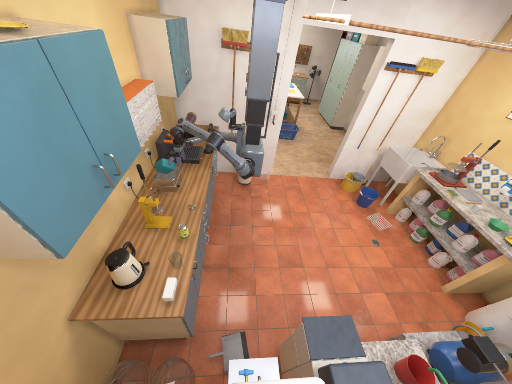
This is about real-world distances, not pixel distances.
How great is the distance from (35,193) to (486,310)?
3.47 meters

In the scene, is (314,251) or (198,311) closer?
(198,311)

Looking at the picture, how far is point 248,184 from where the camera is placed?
3.34 meters

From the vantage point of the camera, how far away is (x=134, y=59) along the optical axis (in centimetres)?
159.0

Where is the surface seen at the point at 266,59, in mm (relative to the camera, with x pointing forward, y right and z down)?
(1126, 61, -771)

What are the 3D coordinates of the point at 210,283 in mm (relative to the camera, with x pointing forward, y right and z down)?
(2082, -490, 984)

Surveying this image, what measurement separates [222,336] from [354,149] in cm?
328.2

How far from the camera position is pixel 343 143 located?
331.6 cm

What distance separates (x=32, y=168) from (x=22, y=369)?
947 mm

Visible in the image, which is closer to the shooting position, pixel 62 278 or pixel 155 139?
pixel 62 278

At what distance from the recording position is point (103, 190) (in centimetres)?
82.9

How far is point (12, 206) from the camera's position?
0.49m

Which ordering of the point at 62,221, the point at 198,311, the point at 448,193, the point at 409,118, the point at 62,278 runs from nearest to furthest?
1. the point at 62,221
2. the point at 62,278
3. the point at 198,311
4. the point at 448,193
5. the point at 409,118

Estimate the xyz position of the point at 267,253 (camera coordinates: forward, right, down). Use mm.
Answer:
(2425, 144, 770)

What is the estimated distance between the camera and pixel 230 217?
277.2 centimetres

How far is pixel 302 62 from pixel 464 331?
723.9 cm

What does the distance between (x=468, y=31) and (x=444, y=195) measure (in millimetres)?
1975

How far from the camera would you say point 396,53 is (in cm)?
242.0

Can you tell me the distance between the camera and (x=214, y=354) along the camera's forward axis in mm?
1618

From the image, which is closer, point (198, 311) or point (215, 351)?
point (215, 351)

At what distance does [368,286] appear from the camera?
226.8 cm

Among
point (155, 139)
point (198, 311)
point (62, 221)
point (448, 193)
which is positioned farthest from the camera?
point (448, 193)

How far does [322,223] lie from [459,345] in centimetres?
168.1
